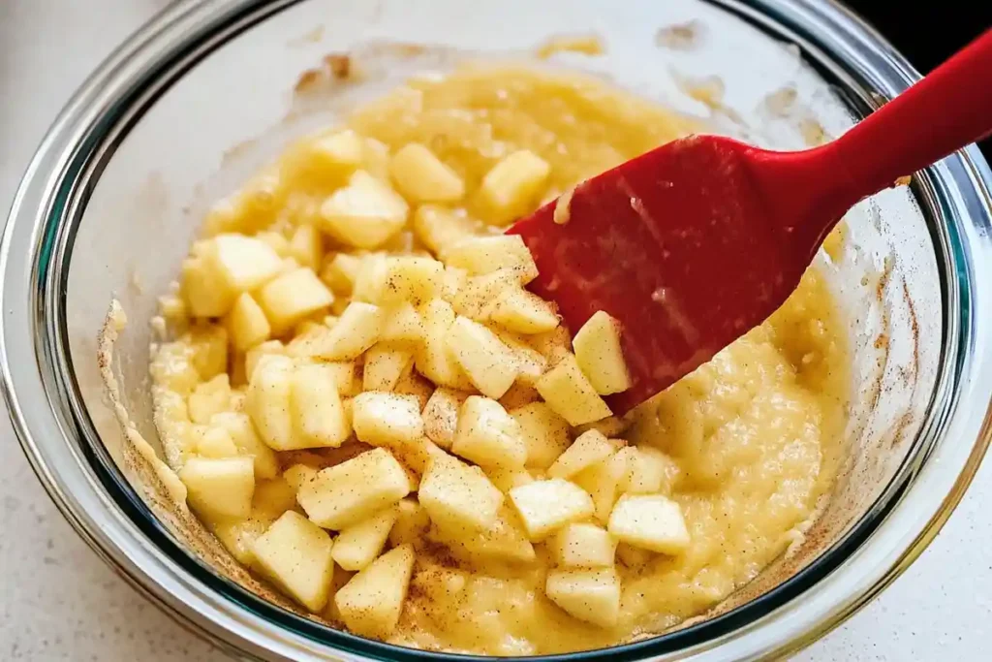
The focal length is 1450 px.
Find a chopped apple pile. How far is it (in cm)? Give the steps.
Pixel: (399, 389)
Opposite edges: (208, 222), (621, 583)
Apparent size = sqrt((621 - 208)^2 + (583 - 222)^2) = 549 px
True size ≈ 14.0 cm
Distance = focal length * true size / apparent size = 1450 * 14.0 / 549 = 37.0 cm
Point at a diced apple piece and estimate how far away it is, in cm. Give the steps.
Pixel: (355, 489)
Opposite edges: (303, 509), (403, 469)
Apparent size = sqrt((403 - 303)^2 + (509 - 469)^2) = 108 px
True size ≈ 2.6 cm
Distance = focal length * true size / apparent size = 1450 * 2.6 / 108 = 34.9 cm
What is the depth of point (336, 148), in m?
0.42
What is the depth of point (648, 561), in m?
0.36
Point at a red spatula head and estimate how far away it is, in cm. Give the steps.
Pixel: (666, 258)
Opposite edges: (533, 288), (819, 237)
Apparent size = sqrt((819 - 533)^2 + (288 - 237)^2) = 291 px
True size ≈ 7.3 cm
Distance = focal length * true size / apparent size = 1450 * 7.3 / 291 = 36.4 cm
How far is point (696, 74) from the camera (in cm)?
42.6
